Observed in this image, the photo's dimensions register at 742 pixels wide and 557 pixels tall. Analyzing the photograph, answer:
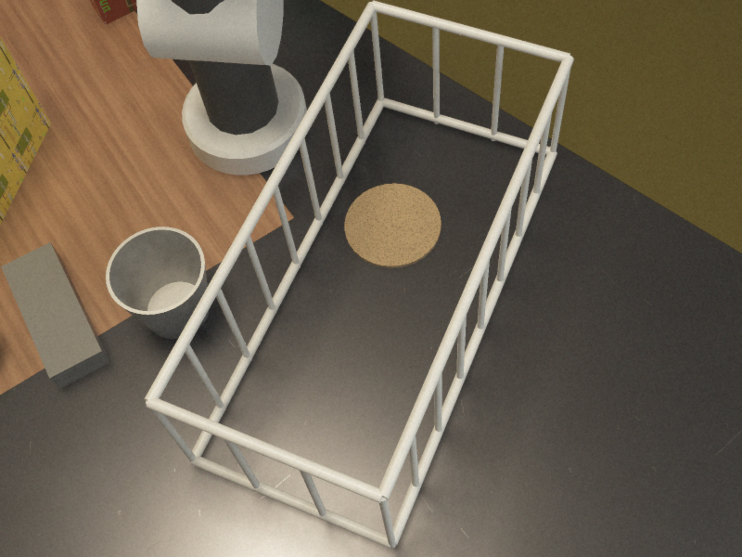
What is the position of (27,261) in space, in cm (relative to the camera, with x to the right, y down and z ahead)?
(-31.6, -1.6, 87.0)

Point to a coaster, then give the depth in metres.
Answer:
(392, 226), 0.886 metres

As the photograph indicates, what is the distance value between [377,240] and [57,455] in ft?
1.112

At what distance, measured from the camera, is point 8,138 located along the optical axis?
90.7 centimetres

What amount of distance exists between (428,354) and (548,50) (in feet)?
0.910

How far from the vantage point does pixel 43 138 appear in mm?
966

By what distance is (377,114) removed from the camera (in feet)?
3.094

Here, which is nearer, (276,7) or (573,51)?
(276,7)

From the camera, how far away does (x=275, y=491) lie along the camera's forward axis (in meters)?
0.766

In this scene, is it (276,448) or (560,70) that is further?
(560,70)

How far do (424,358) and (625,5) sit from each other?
139.2cm

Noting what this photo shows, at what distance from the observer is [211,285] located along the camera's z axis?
708 mm

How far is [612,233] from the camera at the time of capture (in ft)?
2.855

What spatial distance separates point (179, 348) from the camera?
2.249ft

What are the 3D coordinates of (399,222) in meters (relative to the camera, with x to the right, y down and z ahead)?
(0.027, -0.053, 0.887)

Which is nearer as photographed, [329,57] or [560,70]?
[560,70]

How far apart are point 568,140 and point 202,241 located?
3.563 feet

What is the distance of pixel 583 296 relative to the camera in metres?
0.842

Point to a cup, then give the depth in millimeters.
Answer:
[159, 278], 862 millimeters
